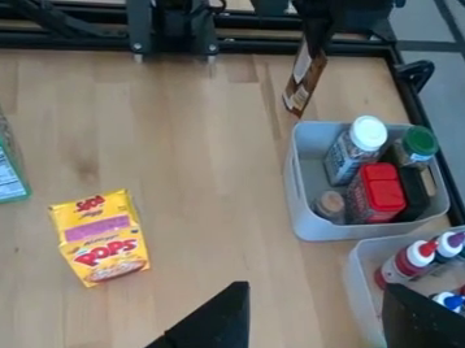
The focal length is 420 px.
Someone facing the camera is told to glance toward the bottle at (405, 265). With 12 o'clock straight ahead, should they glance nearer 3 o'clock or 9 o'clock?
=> 9 o'clock
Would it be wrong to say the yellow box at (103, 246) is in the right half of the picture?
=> yes
